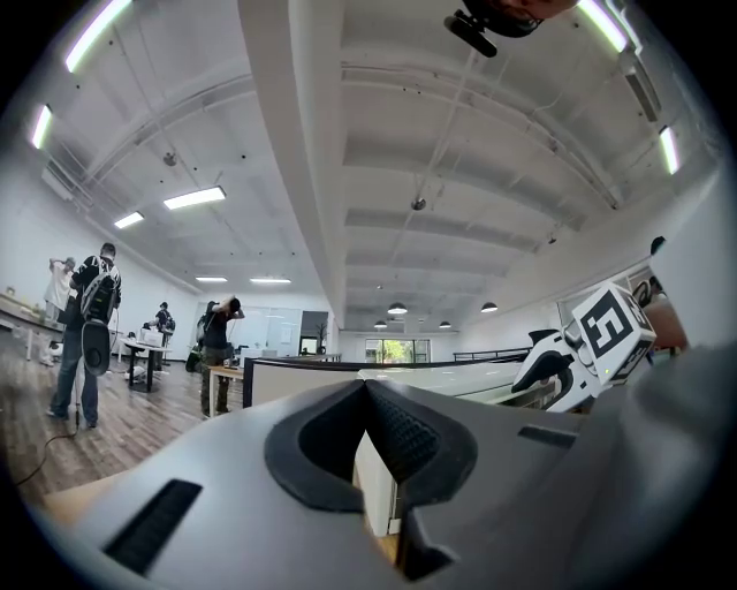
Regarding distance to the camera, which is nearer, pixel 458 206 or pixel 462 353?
pixel 458 206

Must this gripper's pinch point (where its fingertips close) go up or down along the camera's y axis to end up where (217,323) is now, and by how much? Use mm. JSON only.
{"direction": "down", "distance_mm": 275}

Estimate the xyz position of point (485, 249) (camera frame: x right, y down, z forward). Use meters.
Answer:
(3.416, -1.341, 4.251)

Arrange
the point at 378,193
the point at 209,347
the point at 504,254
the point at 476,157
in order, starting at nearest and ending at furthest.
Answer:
the point at 209,347 → the point at 476,157 → the point at 378,193 → the point at 504,254

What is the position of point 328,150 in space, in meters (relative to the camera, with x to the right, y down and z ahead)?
(-0.320, -1.327, 1.287)

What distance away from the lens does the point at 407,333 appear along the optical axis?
624.5 centimetres

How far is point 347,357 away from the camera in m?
6.04

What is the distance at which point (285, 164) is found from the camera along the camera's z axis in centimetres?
89.0

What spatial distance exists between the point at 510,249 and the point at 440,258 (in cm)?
212.4

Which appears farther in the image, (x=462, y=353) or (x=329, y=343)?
(x=462, y=353)

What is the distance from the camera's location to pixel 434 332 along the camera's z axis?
638.7 centimetres

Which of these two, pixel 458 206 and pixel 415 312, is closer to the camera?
pixel 458 206

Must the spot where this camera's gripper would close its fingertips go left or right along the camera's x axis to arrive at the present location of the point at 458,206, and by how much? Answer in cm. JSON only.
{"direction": "right", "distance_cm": 190.3}

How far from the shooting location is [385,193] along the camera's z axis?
9.478 ft

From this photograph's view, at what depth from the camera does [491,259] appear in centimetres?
473.2

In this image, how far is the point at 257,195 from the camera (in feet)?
8.84

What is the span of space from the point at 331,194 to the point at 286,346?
4.55 metres

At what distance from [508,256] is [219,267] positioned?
9.53 meters

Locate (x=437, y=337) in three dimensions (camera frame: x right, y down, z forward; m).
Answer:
(2.812, 1.555, 6.355)

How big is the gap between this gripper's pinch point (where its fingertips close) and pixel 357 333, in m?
6.32

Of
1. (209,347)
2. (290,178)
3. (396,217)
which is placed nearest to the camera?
(290,178)

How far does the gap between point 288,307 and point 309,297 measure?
716 millimetres

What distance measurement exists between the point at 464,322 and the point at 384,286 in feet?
12.03

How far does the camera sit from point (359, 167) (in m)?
2.16

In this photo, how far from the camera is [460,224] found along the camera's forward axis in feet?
11.52

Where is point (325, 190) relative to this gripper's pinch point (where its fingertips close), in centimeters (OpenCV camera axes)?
(-37.2, -104.9, 135.4)

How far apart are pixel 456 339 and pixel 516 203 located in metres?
5.22
